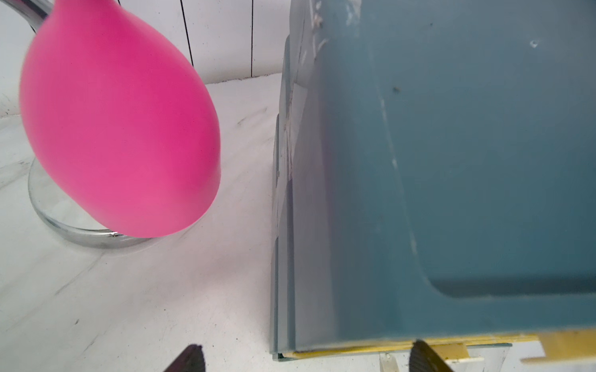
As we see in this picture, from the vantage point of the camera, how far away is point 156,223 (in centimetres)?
13.9

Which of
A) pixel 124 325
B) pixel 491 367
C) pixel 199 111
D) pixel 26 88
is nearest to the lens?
pixel 26 88

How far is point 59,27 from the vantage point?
74 mm

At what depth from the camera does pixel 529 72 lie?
9.3cm

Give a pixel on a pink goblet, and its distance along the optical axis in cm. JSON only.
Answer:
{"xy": [119, 126], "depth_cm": 9.0}

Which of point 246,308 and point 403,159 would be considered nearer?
point 403,159

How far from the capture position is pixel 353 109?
7.3 centimetres

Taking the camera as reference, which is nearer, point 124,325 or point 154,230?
point 154,230

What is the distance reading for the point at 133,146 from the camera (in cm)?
9.7

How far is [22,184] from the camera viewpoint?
0.837 ft

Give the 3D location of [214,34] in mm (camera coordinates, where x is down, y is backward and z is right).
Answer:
(-171, -334, -101)

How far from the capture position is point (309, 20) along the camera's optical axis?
0.102m

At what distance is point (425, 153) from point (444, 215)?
0.64 inches

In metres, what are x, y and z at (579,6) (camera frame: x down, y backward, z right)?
(-0.074, -0.122, 0.125)

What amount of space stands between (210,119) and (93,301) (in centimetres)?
20.4

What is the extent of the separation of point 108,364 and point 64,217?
0.402ft

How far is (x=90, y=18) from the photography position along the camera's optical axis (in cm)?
7.5

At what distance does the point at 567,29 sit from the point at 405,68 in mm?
84
